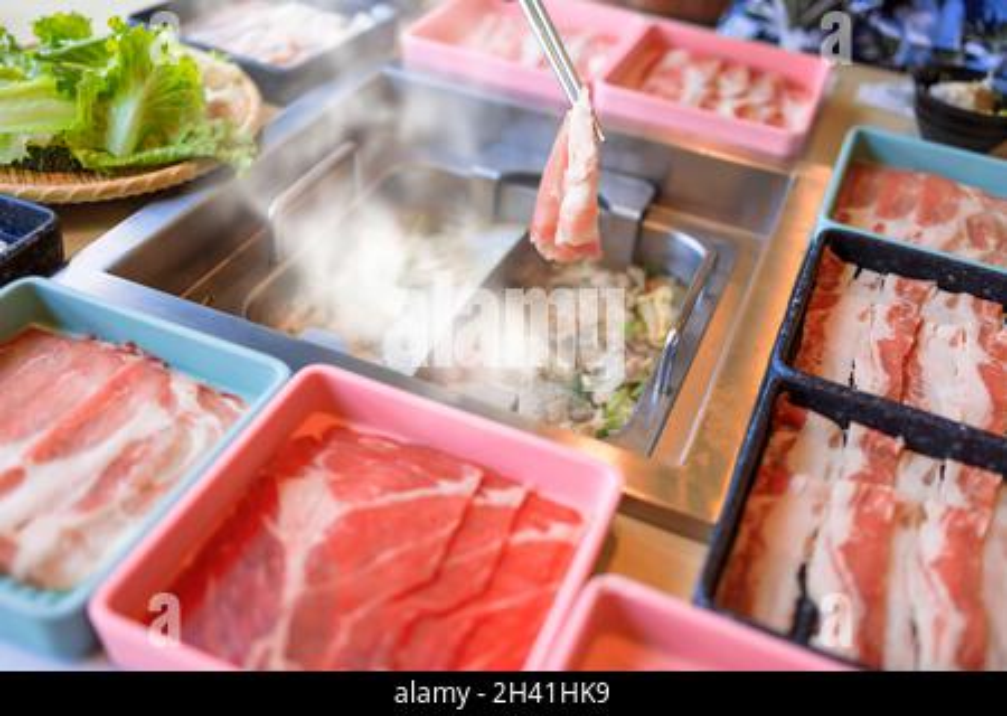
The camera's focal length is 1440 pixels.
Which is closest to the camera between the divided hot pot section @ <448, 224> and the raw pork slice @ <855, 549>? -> the raw pork slice
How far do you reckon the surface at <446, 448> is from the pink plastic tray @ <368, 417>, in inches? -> roughly 1.4 in
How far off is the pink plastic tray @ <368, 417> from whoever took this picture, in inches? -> roughly 23.4 in
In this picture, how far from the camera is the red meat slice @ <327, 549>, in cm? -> roughly 54.3 cm
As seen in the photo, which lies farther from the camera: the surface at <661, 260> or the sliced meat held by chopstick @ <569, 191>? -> the surface at <661, 260>
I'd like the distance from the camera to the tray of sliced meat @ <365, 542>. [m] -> roughly 0.547 m
